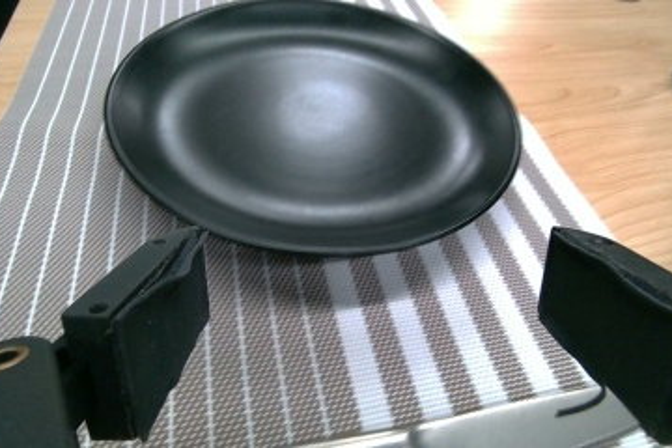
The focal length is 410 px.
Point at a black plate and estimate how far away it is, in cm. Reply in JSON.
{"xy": [314, 127], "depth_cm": 23.0}
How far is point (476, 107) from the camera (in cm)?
23.6
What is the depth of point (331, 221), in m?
0.186
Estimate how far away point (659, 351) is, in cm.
6.4
